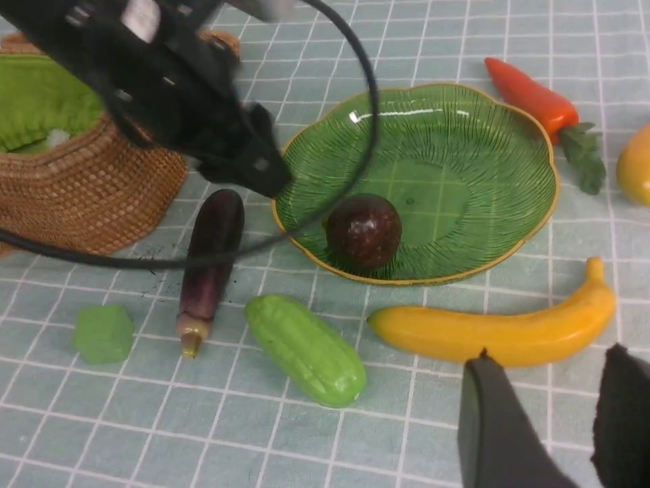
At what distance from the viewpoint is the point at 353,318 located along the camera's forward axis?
1.669ft

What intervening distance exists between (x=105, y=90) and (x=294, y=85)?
43.2 centimetres

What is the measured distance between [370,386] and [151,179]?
0.28 metres

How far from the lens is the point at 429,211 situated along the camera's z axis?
57.0 centimetres

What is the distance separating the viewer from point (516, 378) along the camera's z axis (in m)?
0.45

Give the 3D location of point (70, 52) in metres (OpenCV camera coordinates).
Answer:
(-0.128, -0.096, 0.308)

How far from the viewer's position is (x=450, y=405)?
447 millimetres

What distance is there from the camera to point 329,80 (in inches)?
28.73

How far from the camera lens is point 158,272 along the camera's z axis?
57.3cm

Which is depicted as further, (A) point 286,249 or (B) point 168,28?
(A) point 286,249

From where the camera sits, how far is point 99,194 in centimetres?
53.2

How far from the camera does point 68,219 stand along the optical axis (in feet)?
1.76

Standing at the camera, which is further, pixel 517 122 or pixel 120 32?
pixel 517 122

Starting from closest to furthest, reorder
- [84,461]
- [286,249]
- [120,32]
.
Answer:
[120,32]
[84,461]
[286,249]

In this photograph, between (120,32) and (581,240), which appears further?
(581,240)

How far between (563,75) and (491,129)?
13.6cm

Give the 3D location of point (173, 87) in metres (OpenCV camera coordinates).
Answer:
(-0.082, -0.085, 0.334)

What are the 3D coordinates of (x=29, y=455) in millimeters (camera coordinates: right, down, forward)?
(-232, 166, 476)

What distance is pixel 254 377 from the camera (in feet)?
1.60

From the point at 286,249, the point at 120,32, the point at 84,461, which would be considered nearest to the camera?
the point at 120,32

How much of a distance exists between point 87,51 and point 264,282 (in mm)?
281

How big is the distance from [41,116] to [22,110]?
2.0 cm

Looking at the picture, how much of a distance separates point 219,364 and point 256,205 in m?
0.18
